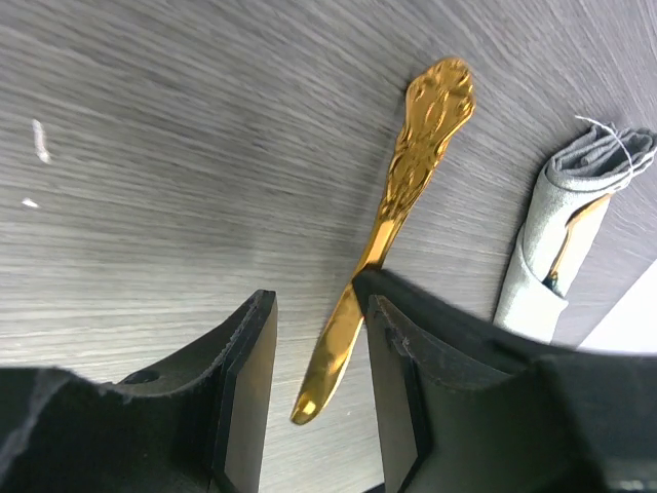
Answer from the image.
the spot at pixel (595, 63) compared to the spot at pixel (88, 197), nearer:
spot at pixel (88, 197)
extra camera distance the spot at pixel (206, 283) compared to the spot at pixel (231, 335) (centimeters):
6.0
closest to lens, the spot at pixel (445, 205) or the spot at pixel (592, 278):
spot at pixel (445, 205)
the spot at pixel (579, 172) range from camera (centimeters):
24.5
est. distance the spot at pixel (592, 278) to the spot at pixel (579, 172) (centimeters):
33.1
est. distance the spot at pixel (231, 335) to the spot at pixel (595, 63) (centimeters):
24.8
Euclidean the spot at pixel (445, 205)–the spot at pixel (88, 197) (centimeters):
17.0
